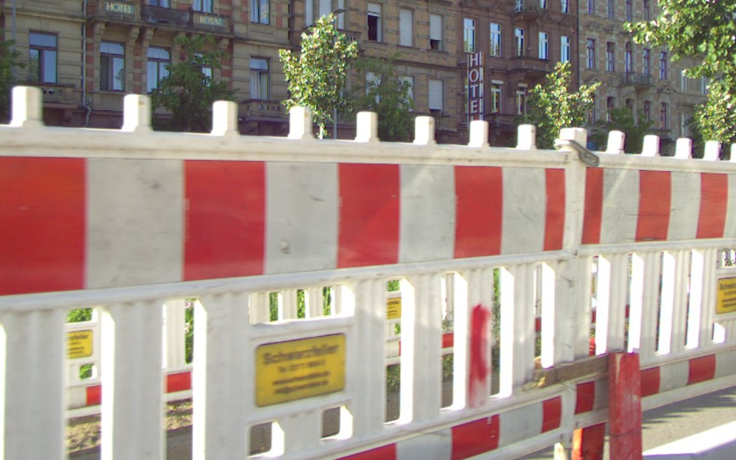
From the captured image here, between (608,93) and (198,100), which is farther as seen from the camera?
(608,93)

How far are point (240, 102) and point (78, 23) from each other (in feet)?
27.5

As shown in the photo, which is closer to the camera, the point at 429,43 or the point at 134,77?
the point at 134,77

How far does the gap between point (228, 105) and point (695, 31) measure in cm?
2460

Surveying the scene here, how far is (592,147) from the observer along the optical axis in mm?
44407

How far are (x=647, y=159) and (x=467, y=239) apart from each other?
55926 millimetres

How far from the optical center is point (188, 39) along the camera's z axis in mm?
25257

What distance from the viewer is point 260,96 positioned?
30979 millimetres

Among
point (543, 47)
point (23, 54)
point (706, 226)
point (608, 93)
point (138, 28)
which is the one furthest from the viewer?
point (608, 93)

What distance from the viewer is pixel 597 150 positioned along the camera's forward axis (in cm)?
4945

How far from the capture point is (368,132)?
30.2 m

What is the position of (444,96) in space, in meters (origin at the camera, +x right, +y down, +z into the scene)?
(4.64, -7.97, 40.17)

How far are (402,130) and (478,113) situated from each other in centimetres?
900

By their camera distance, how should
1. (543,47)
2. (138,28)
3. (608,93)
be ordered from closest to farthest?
(138,28) < (543,47) < (608,93)

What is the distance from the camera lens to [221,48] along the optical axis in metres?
25.2

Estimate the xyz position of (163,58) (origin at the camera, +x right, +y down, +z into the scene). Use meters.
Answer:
(-9.73, -7.88, 29.45)

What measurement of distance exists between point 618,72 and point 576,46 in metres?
5.18

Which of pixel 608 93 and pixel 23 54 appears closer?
pixel 23 54

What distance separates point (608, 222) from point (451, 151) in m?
38.8

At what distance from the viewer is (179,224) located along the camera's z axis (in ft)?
44.1

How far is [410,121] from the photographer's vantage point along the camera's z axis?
3081 centimetres

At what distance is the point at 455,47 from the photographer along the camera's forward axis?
133 ft

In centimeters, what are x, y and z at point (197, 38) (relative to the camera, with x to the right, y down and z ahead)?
(-694, -748, 2519)
